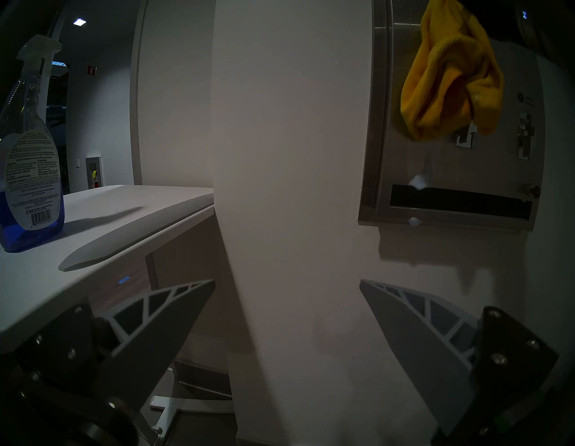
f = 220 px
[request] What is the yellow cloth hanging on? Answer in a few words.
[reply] a metal wall-mounted unit
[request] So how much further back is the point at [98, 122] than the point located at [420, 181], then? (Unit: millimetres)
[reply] 2067 millimeters.
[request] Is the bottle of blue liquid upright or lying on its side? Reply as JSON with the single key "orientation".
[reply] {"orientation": "upright"}
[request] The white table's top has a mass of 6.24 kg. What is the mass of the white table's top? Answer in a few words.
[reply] 6.24 kg
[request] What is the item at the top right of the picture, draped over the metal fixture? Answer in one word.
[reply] cloth
